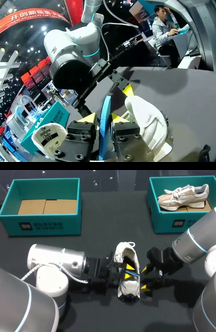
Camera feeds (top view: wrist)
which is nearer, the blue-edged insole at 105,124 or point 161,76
blue-edged insole at 105,124
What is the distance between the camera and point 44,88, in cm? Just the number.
475.2
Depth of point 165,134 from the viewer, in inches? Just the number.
3.4
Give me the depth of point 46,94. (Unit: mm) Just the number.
4803
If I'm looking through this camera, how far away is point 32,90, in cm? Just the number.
425.8
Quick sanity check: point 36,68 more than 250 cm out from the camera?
Yes
